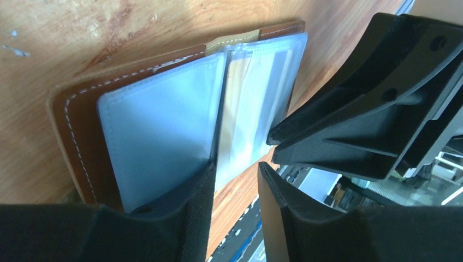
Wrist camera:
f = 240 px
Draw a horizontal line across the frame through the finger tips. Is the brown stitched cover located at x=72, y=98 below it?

no

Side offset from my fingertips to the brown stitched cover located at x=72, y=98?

left 4.5 cm

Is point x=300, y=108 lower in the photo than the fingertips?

no

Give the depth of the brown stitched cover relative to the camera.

6.6 cm

